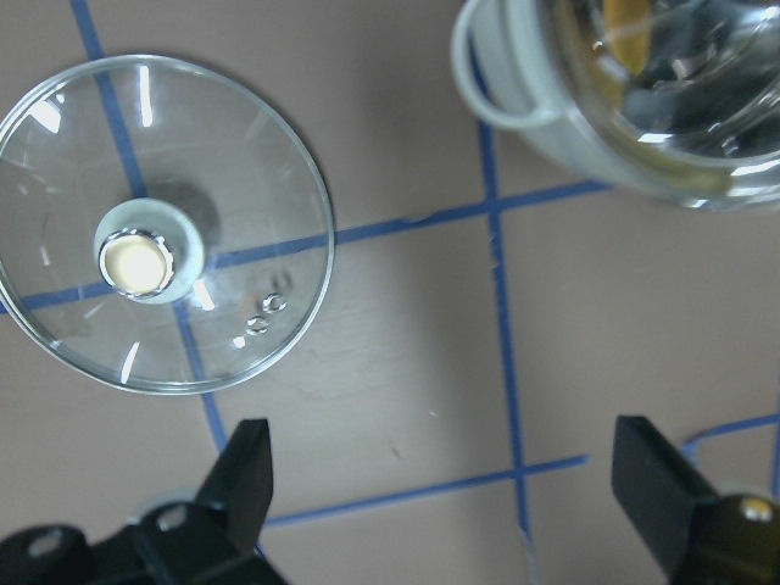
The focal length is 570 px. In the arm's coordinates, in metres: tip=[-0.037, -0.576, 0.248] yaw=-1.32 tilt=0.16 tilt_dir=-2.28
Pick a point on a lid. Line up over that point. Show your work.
Lid: at (166, 222)
Going straight down, the gripper lands at: (390, 224)
Gap right in the image ≈ -0.139 m
Gap up in the image ≈ 0.016 m
Image right, in the arm's axes = (cos(yaw), sin(yaw)) = (cos(-1.32), sin(-1.32)) = (0.248, -0.969)
Image up, in the arm's axes = (-sin(yaw), cos(yaw)) = (0.969, 0.248)
Move = gap right × image right + gap up × image up = -0.139 × (0.248, -0.969) + 0.016 × (0.969, 0.248) = (-0.019, 0.139) m
New position = tip + move = (-0.037, -0.576) + (-0.019, 0.139) = (-0.056, -0.437) m
Length of the move = √((-0.019)² + 0.139²) = 0.140 m
Lined up already (within 0.02 m)? 0.140 ≥ 0.02, so no
